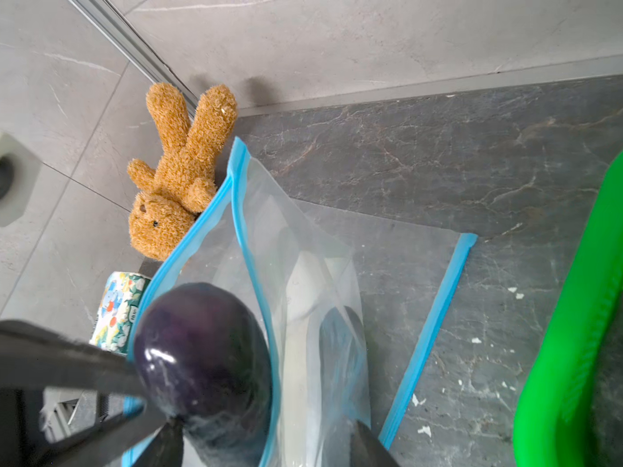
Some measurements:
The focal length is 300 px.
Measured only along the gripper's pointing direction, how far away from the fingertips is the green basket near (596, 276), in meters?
0.092 m

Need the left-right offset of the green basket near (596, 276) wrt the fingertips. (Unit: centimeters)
19.0 cm to the right

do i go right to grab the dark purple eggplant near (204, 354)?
No

